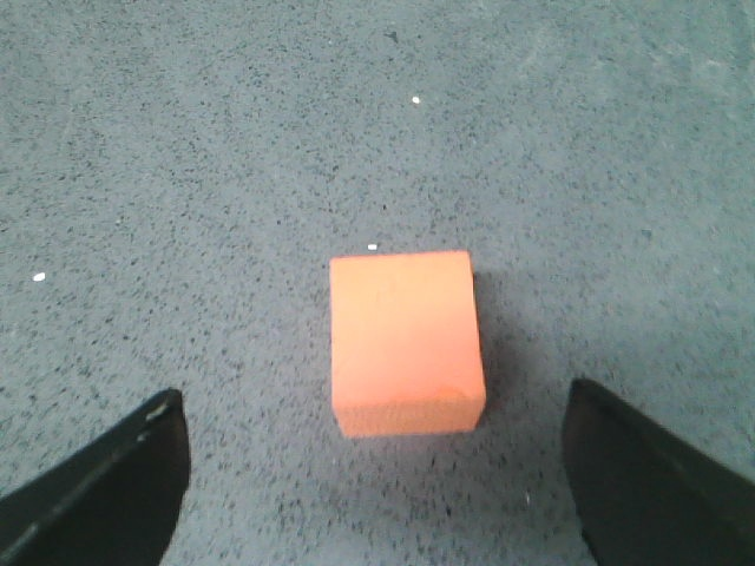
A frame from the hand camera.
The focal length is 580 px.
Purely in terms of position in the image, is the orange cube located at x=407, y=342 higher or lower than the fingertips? Higher.
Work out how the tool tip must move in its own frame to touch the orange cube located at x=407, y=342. Right by 0.4 in, down by 1.4 in, forward by 4.2 in.
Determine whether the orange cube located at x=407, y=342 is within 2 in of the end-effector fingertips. No.
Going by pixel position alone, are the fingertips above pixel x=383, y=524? Yes.
